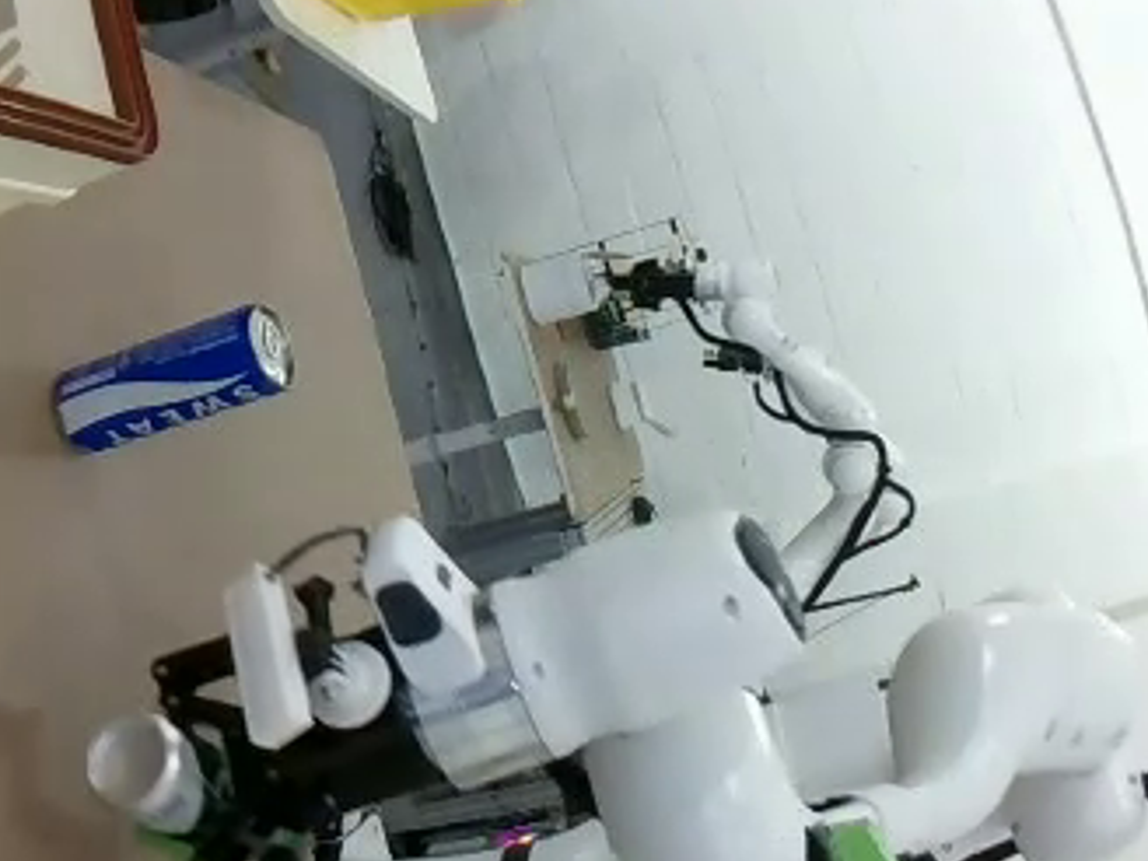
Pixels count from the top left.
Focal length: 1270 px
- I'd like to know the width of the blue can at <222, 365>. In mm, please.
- Maybe 51 mm.
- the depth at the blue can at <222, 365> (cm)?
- About 69.1 cm.
